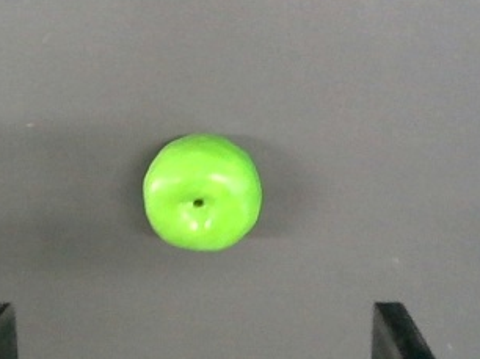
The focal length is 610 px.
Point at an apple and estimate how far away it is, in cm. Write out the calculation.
Position in the image: (203, 187)
Edge pixels: (143, 192), (261, 192)
Apparent size = 261 − 143 = 118 px
Actual size ≈ 7.6 cm
Distance from the camera = focal length × actual size / apparent size = 610 × 7.6 / 118 = 39.3 cm
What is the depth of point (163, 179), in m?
0.388
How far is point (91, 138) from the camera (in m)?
0.448
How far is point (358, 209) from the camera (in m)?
0.458
